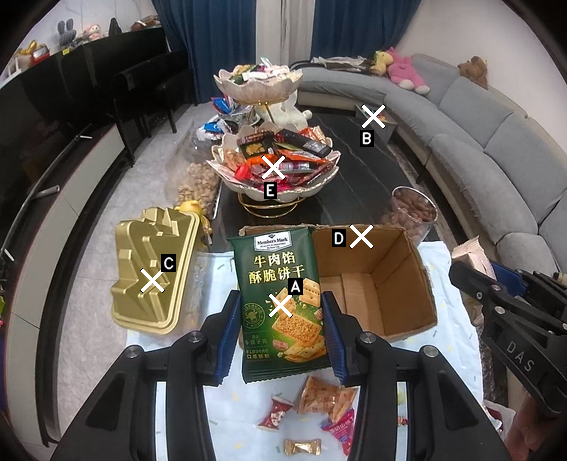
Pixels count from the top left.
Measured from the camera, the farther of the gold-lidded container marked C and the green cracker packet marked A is the gold-lidded container.
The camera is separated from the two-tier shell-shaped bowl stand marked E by 0.41 m.
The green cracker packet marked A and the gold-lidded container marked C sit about 0.21 m from each other.
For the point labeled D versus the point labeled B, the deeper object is the point labeled B.
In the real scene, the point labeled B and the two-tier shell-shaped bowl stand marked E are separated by 1.44 m, point to point.
